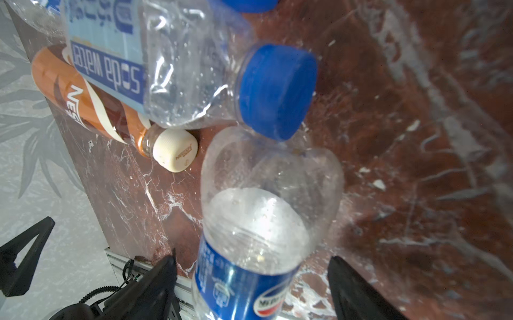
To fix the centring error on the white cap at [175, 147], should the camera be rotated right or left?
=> Left
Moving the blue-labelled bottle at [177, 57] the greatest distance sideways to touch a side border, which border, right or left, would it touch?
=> Right
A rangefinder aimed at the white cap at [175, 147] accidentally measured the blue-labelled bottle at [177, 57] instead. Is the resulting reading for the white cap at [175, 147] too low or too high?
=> Too low
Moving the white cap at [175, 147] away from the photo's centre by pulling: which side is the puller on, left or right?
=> Left
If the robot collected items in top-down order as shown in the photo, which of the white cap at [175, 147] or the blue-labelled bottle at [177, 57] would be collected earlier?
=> The blue-labelled bottle
